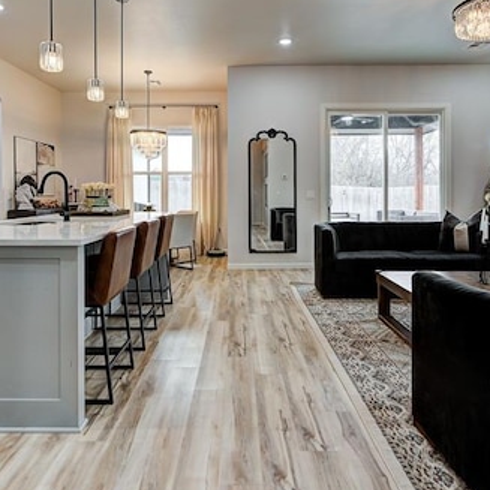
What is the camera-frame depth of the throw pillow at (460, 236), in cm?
486.7
